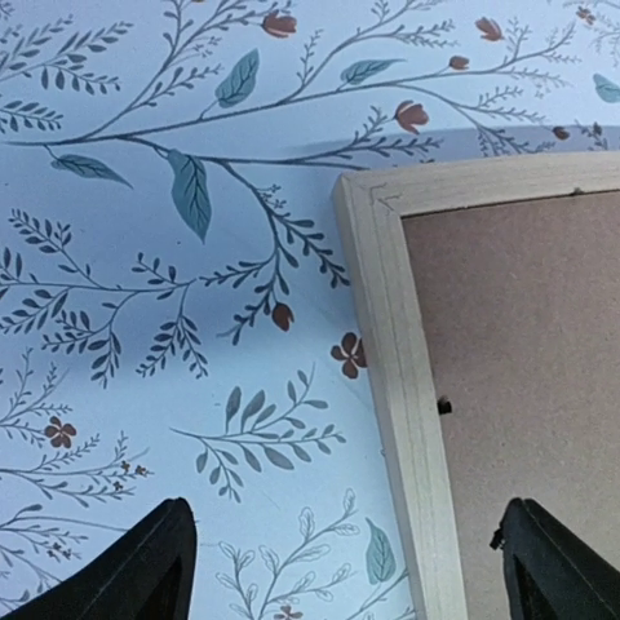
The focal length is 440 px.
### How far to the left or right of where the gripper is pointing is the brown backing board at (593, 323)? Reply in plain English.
Roughly 112 mm to the right.

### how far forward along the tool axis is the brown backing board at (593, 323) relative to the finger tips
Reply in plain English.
97 mm along the approach axis.

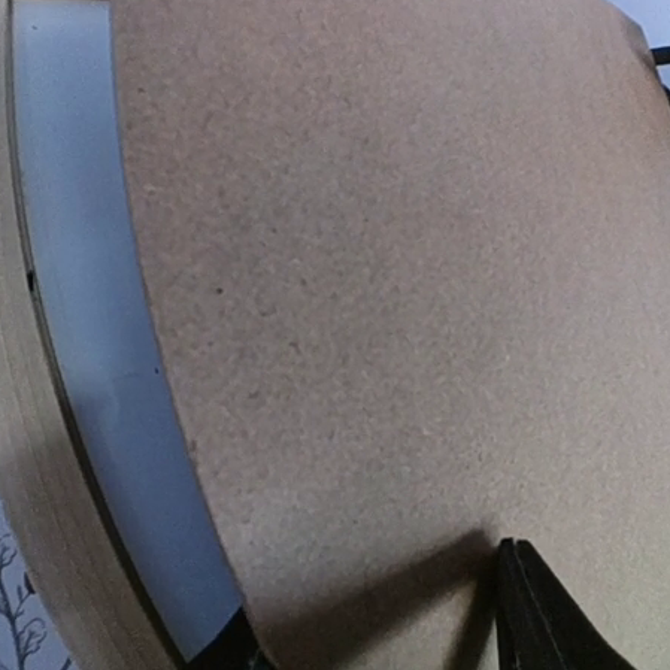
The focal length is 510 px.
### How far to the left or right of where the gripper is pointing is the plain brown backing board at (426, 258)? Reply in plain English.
Roughly 3 mm to the right.

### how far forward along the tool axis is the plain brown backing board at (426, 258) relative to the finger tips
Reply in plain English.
28 mm along the approach axis.

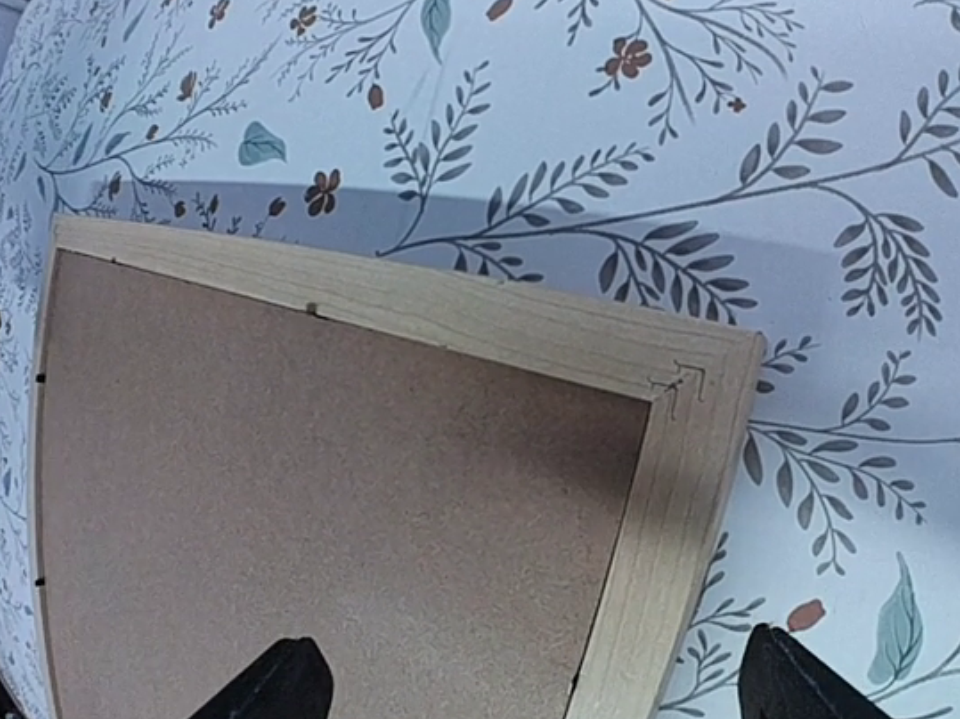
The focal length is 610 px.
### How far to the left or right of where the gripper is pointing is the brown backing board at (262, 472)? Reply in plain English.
Roughly 80 mm to the left.

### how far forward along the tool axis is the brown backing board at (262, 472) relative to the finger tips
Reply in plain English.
79 mm along the approach axis.

